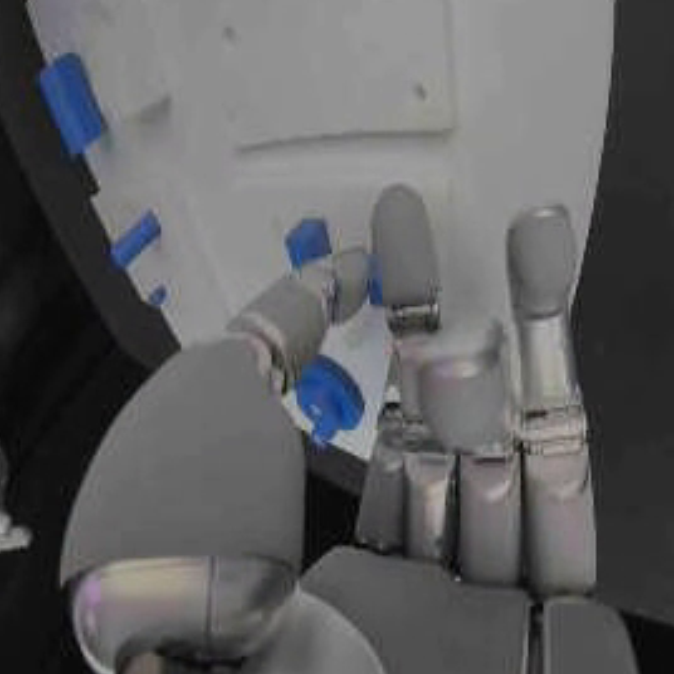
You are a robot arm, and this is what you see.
the spot at (333, 358) camera depth (mm) = 226
viewer distance to the spot at (579, 194) (mm) = 92
depth reading for the spot at (584, 363) (mm) = 130
